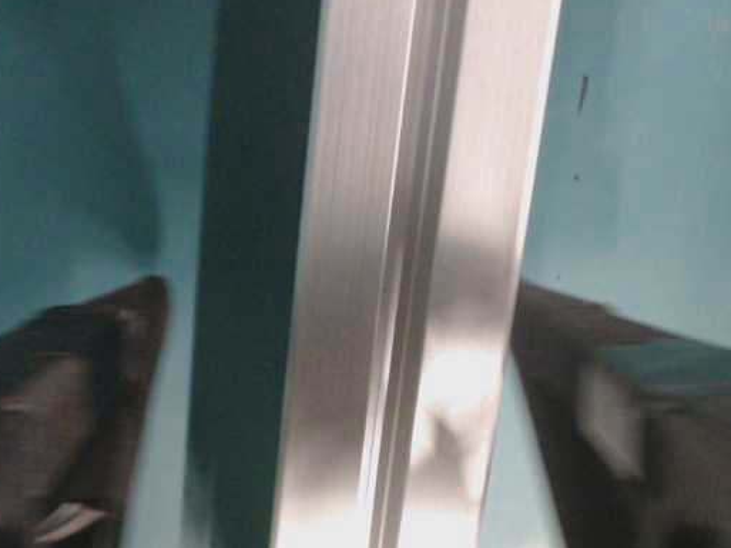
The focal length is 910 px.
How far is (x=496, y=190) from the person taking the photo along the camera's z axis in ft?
0.406

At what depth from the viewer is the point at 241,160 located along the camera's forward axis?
168mm

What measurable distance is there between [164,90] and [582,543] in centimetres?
10.5

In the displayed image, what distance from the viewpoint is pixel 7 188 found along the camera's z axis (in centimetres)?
17.1

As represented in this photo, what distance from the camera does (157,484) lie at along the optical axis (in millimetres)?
183

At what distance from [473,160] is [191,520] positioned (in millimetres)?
103

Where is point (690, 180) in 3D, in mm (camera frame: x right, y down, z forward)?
(60, -17, 168)

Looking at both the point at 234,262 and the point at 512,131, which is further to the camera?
the point at 234,262

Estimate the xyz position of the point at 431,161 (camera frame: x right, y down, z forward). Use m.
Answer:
(0.009, -0.015, 0.123)

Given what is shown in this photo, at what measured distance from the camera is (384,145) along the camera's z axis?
0.121 metres

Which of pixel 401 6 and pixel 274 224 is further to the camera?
pixel 274 224

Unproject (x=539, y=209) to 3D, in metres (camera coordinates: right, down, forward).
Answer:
(0.032, -0.012, 0.169)

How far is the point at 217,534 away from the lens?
0.184 meters

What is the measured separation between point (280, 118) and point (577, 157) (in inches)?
2.18

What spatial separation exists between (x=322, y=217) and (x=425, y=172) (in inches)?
0.60

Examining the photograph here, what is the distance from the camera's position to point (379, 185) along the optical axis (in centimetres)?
12.2

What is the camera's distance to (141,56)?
0.164 m

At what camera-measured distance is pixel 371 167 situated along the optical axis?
122mm

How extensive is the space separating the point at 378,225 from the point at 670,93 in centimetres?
7.2

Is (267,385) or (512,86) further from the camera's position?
(267,385)
